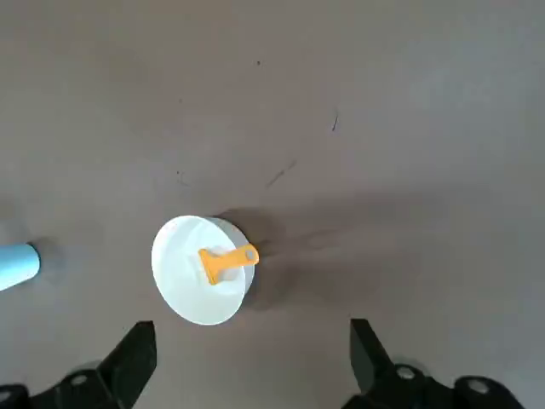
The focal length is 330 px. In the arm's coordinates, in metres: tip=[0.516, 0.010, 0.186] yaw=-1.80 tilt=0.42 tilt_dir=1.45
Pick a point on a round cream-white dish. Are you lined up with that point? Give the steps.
Round cream-white dish: pixel (203, 282)
Where the gripper would land: (342, 233)
Error right in the picture: about -0.161 m
Error up in the picture: about -0.071 m
Picture right, in the arm's axes = (cos(yaw), sin(yaw)) = (cos(-1.80), sin(-1.80)) = (-0.227, -0.974)
Picture up, in the arm's axes = (-sin(yaw), cos(yaw)) = (0.974, -0.227)
Move = error right * picture right + error up * picture up = -0.161 * (-0.227, -0.974) + (-0.071) * (0.974, -0.227) = (-0.033, 0.173) m
Goal = tip + move = (0.516, 0.010) + (-0.033, 0.173) = (0.483, 0.183) m
Distance to move = sqrt((-0.033)^2 + 0.173^2) = 0.176 m
Lined up (within 0.02 m)? 0.176 >= 0.02, so no
